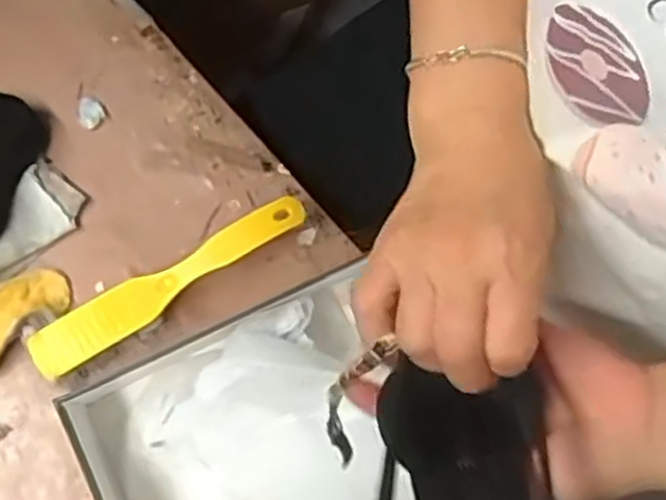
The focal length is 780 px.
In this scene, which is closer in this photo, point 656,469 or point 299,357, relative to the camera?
point 656,469

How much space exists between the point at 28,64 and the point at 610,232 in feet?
1.61

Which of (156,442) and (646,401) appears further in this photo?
(156,442)

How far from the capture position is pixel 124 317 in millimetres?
564

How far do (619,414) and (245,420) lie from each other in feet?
0.81

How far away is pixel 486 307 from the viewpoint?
331mm

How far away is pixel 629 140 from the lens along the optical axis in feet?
1.05

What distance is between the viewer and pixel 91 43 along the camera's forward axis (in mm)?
643

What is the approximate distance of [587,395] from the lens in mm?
367

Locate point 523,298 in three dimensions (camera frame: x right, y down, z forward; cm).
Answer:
(7.7, 2.0, 32.4)

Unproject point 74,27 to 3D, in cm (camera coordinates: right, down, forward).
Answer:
(-22.0, -18.8, 64.4)

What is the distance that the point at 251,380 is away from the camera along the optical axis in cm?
50.5

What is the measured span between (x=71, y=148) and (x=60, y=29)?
10.7cm

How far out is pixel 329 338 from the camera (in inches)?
24.08

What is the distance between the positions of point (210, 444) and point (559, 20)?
0.34 m

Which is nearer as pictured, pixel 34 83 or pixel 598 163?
pixel 598 163

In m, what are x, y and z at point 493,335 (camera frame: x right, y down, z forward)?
(0.066, 0.036, 0.328)

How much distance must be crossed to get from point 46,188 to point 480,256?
0.40 metres

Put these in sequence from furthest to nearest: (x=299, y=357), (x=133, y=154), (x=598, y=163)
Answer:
(x=133, y=154), (x=299, y=357), (x=598, y=163)

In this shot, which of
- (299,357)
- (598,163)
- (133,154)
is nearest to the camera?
(598,163)

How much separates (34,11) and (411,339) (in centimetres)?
48.5

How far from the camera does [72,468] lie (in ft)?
1.85

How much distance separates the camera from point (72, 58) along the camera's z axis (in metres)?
0.64
